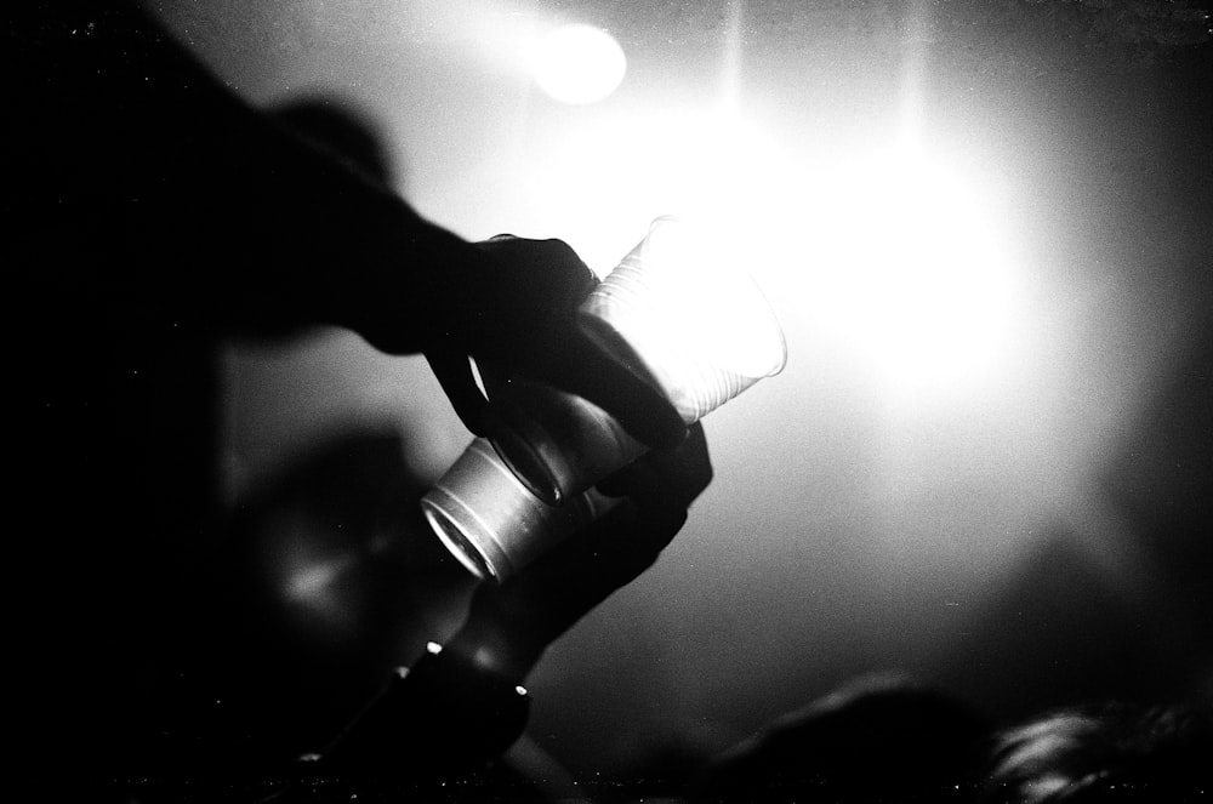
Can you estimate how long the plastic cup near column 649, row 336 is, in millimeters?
120
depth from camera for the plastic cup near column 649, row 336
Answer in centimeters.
28.3
